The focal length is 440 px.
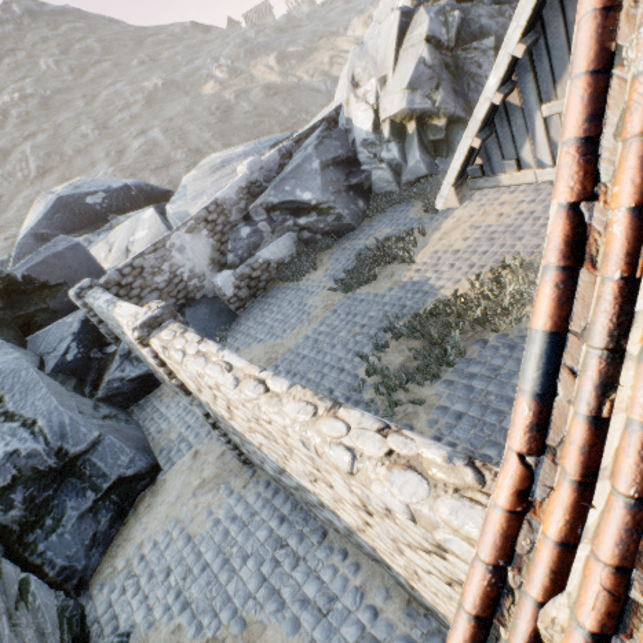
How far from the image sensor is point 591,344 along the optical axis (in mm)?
1502

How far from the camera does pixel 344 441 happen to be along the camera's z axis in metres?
2.88

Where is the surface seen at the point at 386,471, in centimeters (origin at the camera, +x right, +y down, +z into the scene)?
(36, 86, 253)

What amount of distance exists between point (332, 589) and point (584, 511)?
15.3 feet

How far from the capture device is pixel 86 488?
25.7 feet

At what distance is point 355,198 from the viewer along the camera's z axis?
579 inches

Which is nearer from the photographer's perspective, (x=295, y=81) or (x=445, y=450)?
(x=445, y=450)

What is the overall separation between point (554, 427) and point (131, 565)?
25.4ft

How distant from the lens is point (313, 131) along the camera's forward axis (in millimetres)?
15437

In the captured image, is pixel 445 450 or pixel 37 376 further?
pixel 37 376

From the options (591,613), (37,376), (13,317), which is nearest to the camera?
(591,613)

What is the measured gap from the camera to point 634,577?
4.47 feet

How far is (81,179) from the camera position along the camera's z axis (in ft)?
68.9

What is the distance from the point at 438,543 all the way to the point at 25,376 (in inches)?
357

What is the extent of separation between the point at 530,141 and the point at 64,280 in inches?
509

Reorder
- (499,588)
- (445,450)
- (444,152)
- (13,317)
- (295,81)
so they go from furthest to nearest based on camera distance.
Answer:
(295,81), (444,152), (13,317), (445,450), (499,588)

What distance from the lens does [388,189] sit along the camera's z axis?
1475 cm

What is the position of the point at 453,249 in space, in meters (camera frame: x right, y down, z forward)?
(2.99, -1.63, 10.34)

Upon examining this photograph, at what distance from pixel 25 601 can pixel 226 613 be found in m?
2.74

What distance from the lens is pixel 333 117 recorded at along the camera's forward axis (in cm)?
1598

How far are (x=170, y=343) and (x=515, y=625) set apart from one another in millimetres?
4962

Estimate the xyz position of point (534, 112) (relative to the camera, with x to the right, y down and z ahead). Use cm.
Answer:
(187, -184, 405)

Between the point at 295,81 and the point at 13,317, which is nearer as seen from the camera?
the point at 13,317
